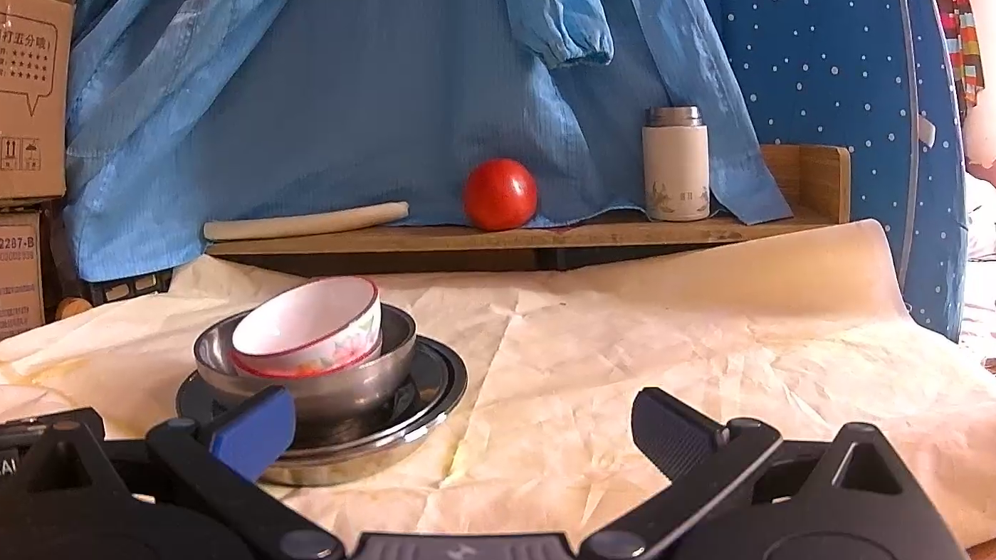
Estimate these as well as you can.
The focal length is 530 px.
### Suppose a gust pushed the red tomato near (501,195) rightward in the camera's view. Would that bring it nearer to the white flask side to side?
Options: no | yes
yes

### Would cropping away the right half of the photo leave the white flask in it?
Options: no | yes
no

